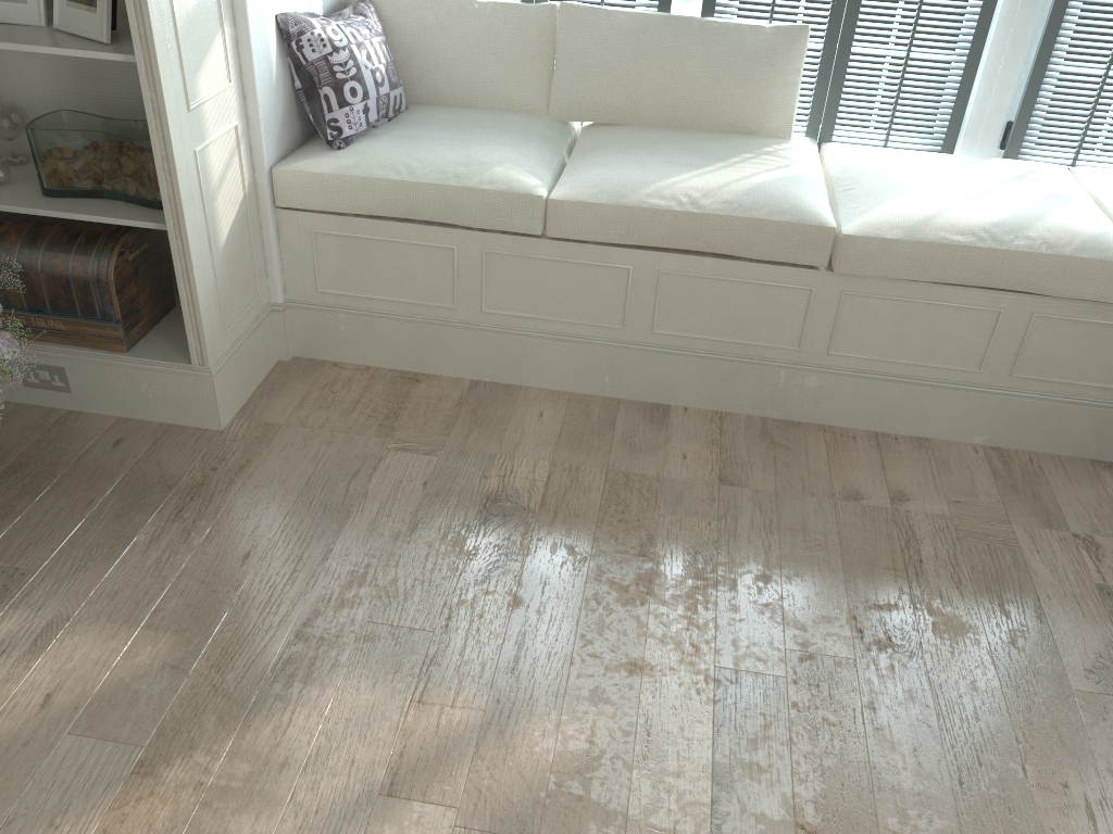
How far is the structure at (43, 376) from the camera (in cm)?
266.2
